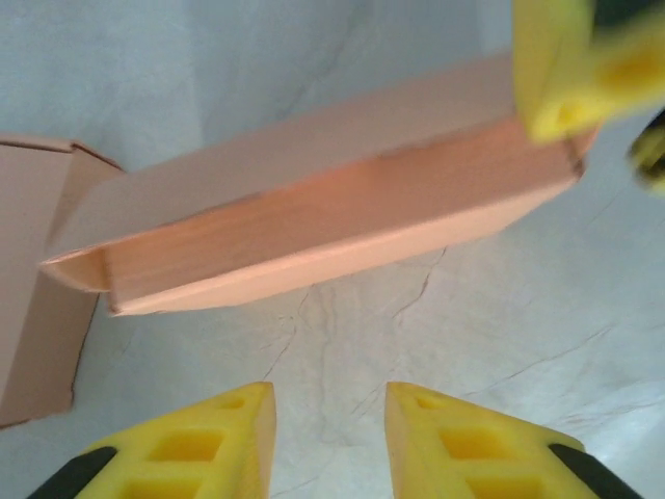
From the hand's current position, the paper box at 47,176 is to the left.
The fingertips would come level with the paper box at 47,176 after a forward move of fifteen centimetres.
